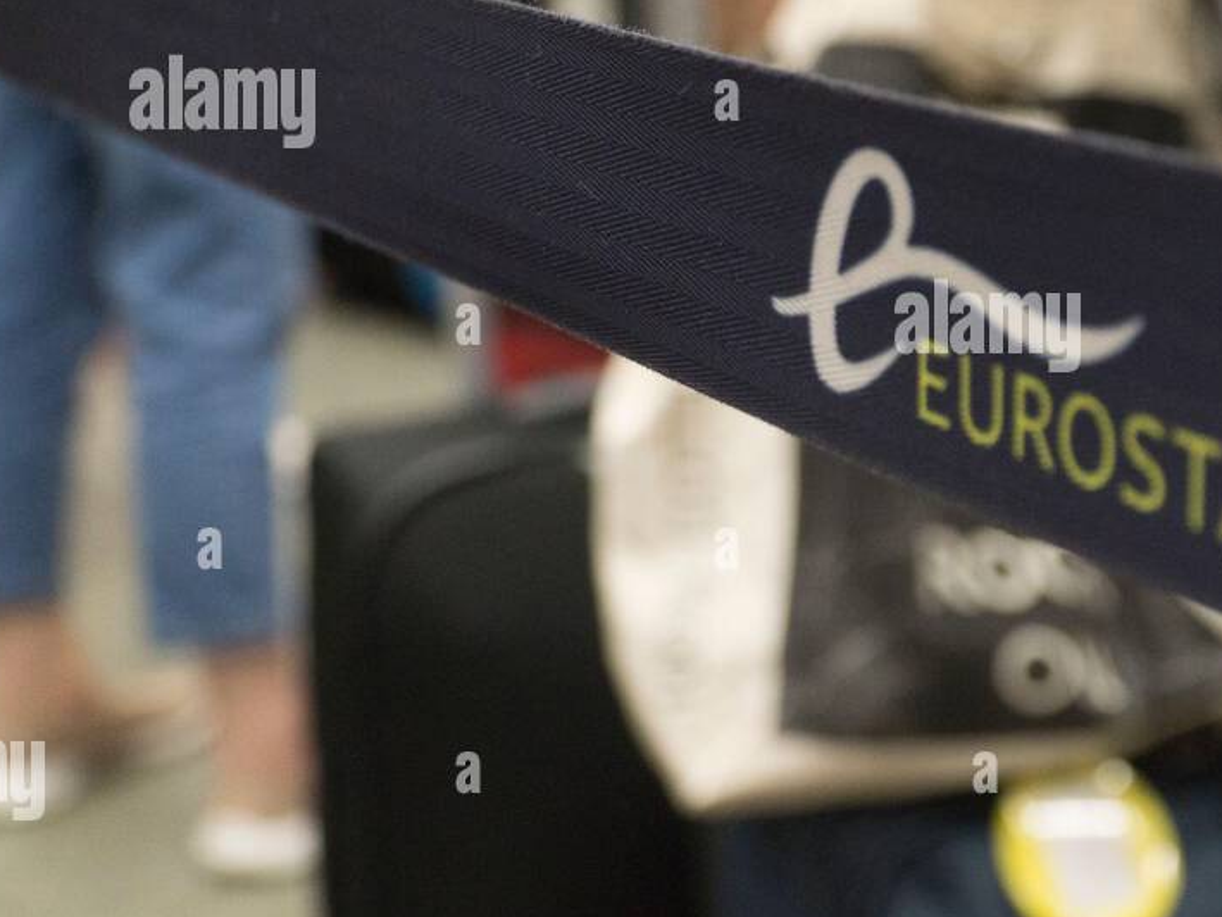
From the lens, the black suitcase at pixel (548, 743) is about 88.7 inches away.
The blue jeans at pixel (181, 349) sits 111.4 inches from the camera.
